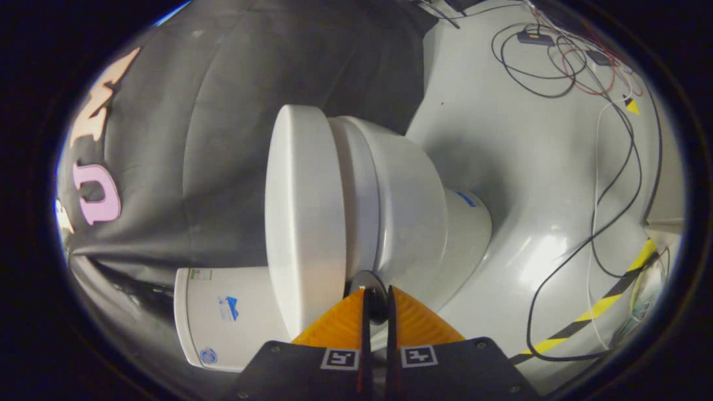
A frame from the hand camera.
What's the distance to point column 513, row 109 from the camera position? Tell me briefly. Roughly 0.314 m.
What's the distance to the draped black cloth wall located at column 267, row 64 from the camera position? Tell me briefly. Roughly 0.422 m.
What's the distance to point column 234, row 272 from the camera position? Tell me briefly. Roughly 0.482 m.
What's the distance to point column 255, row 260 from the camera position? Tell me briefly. Roughly 0.813 m.
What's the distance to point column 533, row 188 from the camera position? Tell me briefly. Roughly 0.268 m.
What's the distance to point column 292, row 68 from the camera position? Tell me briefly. Roughly 0.456 m.
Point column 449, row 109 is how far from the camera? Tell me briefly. It's about 0.498 m away.
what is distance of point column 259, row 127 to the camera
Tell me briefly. The camera is 0.530 m from point column 259, row 127.
